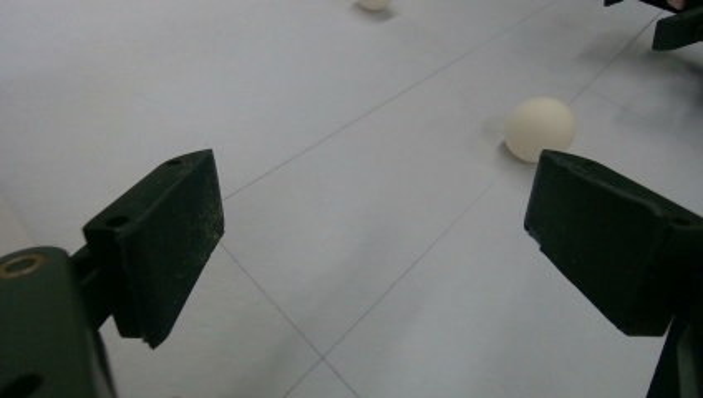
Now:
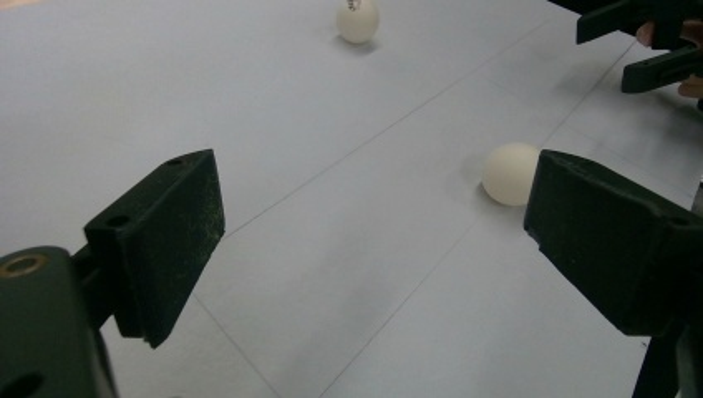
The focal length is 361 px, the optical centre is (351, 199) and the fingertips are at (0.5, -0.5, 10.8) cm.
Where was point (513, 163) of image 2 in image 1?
[540, 117]
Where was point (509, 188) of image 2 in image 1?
[535, 142]
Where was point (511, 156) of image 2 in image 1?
[538, 110]
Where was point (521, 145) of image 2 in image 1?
[548, 99]
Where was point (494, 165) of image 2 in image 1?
[520, 119]
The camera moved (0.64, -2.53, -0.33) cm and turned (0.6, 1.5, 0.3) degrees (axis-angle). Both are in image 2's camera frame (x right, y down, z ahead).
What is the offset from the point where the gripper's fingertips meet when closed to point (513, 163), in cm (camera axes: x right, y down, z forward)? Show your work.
In image 1: (540, 117)
Lens distortion: small
Without the rotation = (540, 117) rotated by (-0.6, -1.5, -0.3) degrees = (527, 121)
Disparity in y = 121 - 163 = -42 px
Pixels from centre = 121 - 199 = -78 px
Depth = (focal length * move down - pixels from centre * move ahead) / disparity = (361 * (-2.53) - (-78) * (-0.33)) / (-42) = (-913.33 - 25.74) / (-42) = -939.07 / (-42) = 22.4 cm
Right of the camera ≈ 10.2 cm
Down from the camera ≈ -2.2 cm
Offset = (right, down, depth) - fingertips = (10.2, -2.2, 22.4) - (0.5, -0.5, 10.8) = (9.7, -1.7, 11.6) cm
Between the fingers? no
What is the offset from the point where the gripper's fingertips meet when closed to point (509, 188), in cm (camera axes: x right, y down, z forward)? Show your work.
In image 1: (535, 142)
Lens distortion: small
Without the rotation = (535, 142) rotated by (-0.6, -1.5, -0.3) degrees = (523, 146)
Disparity in y = 146 - 188 = -42 px
Pixels from centre = 146 - 199 = -53 px
Depth = (focal length * move down - pixels from centre * move ahead) / disparity = (361 * (-2.53) - (-53) * (-0.33)) / (-42) = (-913.33 - 17.49) / (-42) = -930.82 / (-42) = 22.2 cm
Right of the camera = (x - centre x) * depth / focal length = (509 - 351) * 22.2 / 361 = 9.7 cm
Down from the camera = (y - centre y) * depth / focal length = (188 - 199) * 22.2 / 361 = -0.7 cm
Offset = (right, down, depth) - fingertips = (9.7, -0.7, 22.2) - (0.5, -0.5, 10.8) = (9.2, -0.2, 11.4) cm
Between the fingers? no
